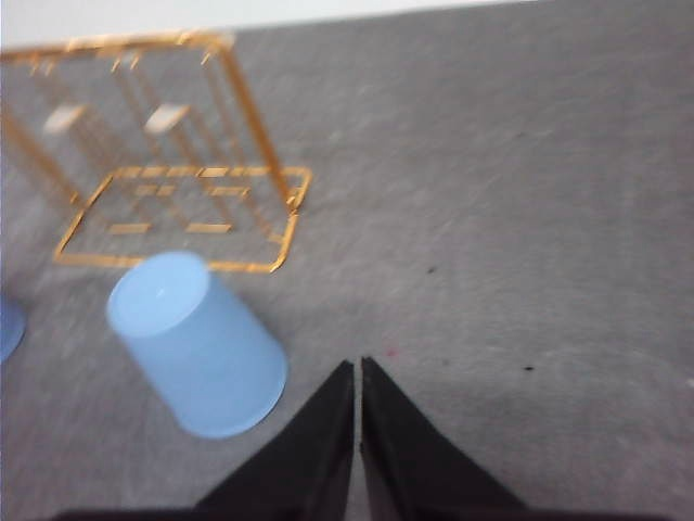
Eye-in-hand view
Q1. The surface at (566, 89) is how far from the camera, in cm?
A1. 50.0cm.

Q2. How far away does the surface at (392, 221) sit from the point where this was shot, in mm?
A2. 422mm.

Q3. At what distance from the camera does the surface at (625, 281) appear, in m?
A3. 0.347m.

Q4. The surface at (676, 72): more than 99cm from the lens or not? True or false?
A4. False.

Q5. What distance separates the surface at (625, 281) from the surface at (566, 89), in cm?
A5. 24.3cm.

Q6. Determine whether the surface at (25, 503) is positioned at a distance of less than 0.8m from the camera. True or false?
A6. True.

